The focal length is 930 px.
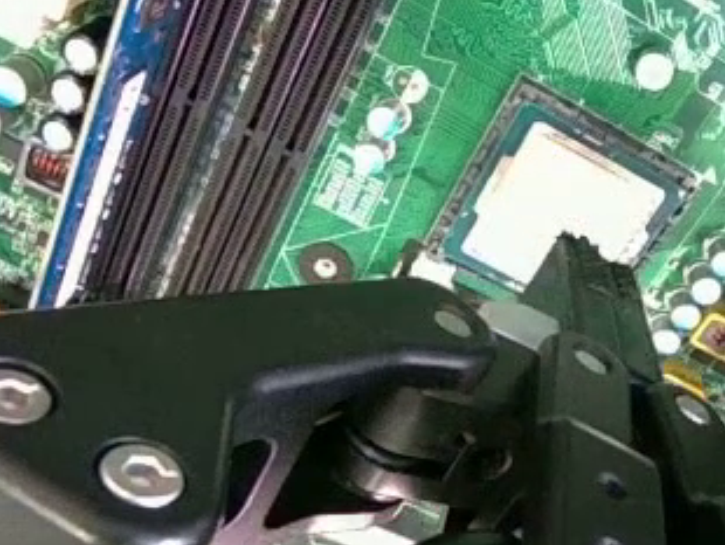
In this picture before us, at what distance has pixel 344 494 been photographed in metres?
0.110

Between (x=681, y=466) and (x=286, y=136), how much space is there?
0.111m

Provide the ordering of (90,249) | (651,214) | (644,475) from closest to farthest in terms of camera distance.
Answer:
(644,475)
(651,214)
(90,249)

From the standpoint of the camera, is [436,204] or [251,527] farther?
[436,204]

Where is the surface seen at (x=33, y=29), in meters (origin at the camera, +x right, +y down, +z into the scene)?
(-0.055, -0.041, 0.173)

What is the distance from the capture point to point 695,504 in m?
0.099

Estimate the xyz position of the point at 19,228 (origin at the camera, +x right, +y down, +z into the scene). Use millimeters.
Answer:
(-74, -9, 220)

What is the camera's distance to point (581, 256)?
160 millimetres

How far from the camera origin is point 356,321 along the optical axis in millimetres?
106

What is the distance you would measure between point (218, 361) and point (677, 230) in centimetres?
12.7

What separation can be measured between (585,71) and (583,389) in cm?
8.9

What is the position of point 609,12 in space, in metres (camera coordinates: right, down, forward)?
(0.046, -0.049, 0.173)

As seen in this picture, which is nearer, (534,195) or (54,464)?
(54,464)

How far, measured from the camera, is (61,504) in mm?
69

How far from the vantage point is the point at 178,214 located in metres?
0.208

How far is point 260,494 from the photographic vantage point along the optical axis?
0.328 feet

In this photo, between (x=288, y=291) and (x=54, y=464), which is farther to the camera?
(x=288, y=291)

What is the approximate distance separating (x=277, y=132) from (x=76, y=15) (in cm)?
4.1

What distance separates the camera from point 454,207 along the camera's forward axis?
0.194 m

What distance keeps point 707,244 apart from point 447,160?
5.7cm

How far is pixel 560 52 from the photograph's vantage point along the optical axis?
0.178 m

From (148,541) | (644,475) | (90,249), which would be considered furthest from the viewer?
(90,249)
